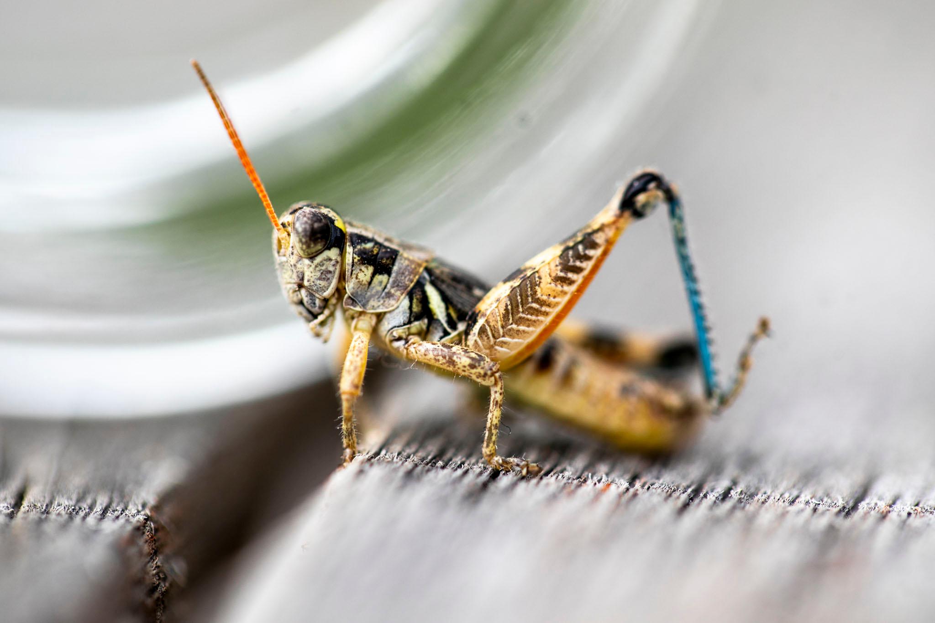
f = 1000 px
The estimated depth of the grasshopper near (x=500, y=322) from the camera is 4.3 centimeters.
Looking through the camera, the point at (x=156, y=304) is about 4.8 centimeters away.
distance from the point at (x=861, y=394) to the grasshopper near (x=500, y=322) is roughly 1.5 centimeters
